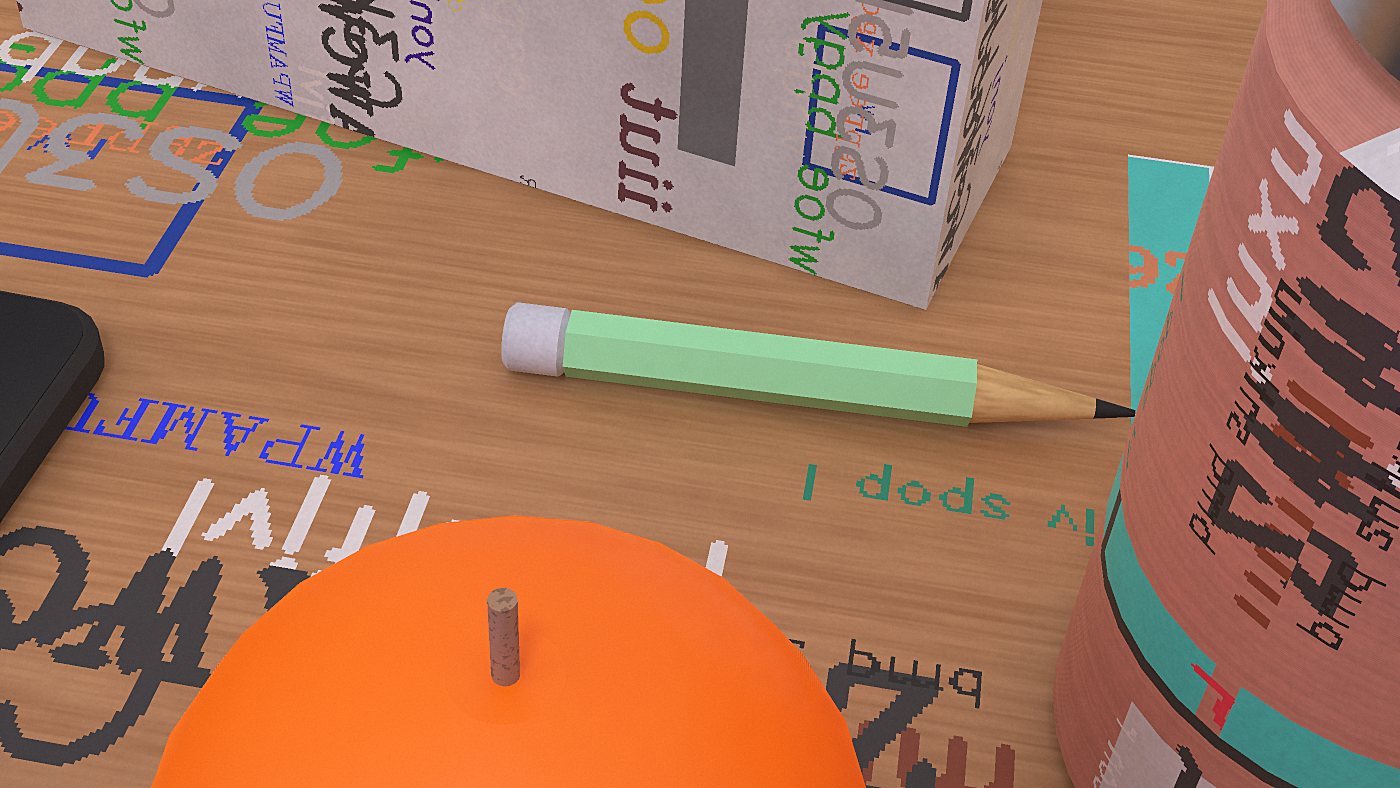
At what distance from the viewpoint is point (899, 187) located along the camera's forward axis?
0.900 feet

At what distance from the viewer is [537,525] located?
0.169 metres

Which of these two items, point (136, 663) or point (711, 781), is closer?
point (711, 781)

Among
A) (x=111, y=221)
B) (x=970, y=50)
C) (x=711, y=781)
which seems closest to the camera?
(x=711, y=781)

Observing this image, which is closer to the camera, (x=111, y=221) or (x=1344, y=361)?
(x=1344, y=361)

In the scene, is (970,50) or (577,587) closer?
(577,587)

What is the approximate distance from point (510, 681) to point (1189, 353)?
0.250ft

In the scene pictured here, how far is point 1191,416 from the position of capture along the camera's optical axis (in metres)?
0.174

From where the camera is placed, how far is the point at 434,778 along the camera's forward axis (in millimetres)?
142

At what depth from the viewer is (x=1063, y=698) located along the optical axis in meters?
0.219

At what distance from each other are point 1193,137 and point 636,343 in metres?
0.129

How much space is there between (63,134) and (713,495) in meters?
0.144

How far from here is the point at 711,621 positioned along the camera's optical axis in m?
0.161

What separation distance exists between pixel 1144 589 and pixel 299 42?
0.188 m

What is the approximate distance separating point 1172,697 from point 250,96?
0.209 meters

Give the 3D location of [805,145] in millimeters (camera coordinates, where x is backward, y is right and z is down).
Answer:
(-277, 17, -40)

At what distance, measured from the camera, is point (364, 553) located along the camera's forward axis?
17.0 centimetres

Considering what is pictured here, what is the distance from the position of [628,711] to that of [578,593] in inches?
0.55

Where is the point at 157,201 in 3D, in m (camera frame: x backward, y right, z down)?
(-0.300, -0.094, -0.033)

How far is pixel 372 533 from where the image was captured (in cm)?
24.8

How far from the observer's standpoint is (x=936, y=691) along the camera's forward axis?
0.233 m

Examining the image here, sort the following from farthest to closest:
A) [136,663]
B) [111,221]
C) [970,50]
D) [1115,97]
[1115,97], [111,221], [970,50], [136,663]

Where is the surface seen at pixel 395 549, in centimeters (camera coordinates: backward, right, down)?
(-16.6, -2.9, 1.5)
